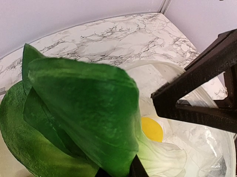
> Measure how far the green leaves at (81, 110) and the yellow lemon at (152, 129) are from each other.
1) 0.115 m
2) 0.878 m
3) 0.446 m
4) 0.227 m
4
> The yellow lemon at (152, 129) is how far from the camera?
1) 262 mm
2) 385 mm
1
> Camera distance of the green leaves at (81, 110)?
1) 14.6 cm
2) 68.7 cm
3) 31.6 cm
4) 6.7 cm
4
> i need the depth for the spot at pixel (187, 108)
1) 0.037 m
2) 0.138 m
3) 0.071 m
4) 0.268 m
3
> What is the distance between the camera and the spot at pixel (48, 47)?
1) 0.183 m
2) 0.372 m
2
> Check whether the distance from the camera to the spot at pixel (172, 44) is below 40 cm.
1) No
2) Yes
1
